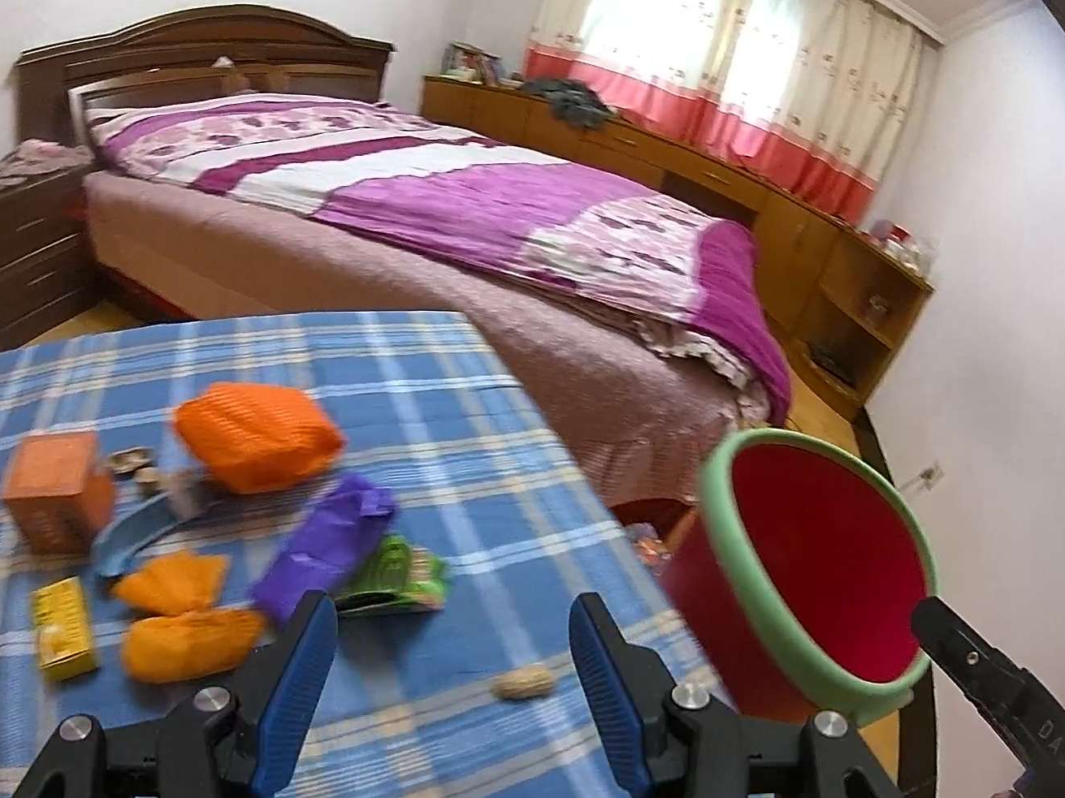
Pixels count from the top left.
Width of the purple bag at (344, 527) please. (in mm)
Edge to edge, the purple bag at (344, 527) spans 31 mm.
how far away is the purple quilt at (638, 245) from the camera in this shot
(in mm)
The distance from the camera to the purple quilt at (638, 245) is 977 mm.
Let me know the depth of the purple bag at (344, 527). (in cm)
From where the picture was taken, the purple bag at (344, 527) is about 21.3 cm away.
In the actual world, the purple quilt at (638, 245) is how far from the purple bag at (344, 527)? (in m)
The distance separating the purple quilt at (638, 245) and the purple bag at (344, 527) is roughly 1.032 m.
